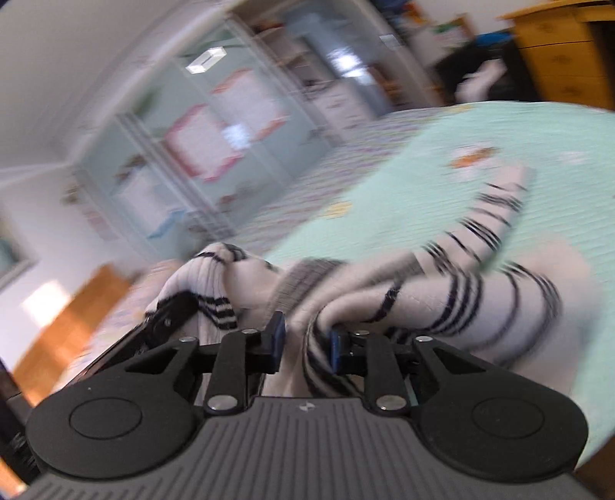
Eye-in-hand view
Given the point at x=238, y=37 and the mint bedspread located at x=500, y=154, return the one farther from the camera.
Of the two, the point at x=238, y=37 and the mint bedspread located at x=500, y=154, the farther is the point at x=238, y=37.

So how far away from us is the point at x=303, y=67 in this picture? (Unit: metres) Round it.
The point at x=303, y=67 appears at a camera distance of 2.33 metres.

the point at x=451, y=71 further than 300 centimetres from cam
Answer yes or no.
No

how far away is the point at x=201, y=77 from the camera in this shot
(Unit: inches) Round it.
The camera is separated from the point at x=201, y=77 by 80 inches.

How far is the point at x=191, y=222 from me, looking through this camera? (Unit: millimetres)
Along the camera's viewing axis, the point at x=191, y=222 is 2523 millimetres out.

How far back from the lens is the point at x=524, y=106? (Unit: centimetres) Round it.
In this image, the depth of the point at x=524, y=106 is roughly 52 centimetres.

